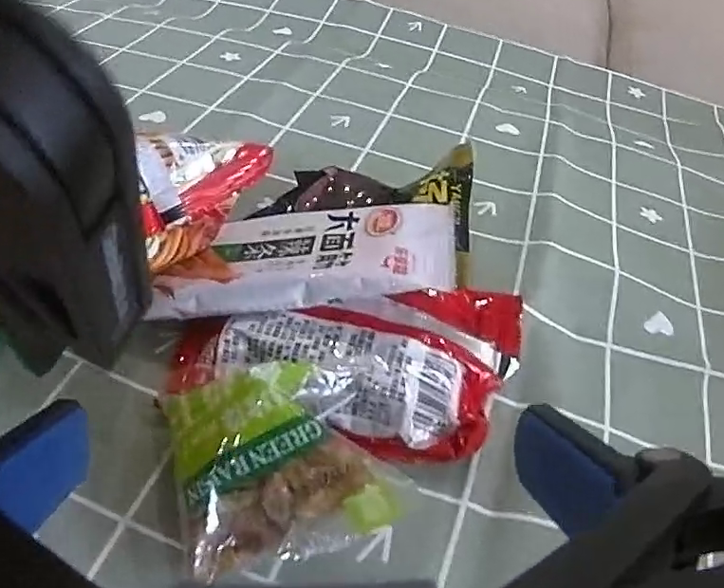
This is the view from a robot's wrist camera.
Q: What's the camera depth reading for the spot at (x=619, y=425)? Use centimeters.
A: Looks like 25.2cm.
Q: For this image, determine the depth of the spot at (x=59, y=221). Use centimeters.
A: 8.4cm.
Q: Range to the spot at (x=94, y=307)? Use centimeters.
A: Somewhere near 10.8cm.
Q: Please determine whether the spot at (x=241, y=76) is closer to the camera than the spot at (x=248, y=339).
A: No.
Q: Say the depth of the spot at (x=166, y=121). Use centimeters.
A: I'd say 36.8cm.
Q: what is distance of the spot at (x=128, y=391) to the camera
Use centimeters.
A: Roughly 23.2cm from the viewpoint.
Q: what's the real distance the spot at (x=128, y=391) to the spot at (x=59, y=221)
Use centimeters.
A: approx 15.9cm
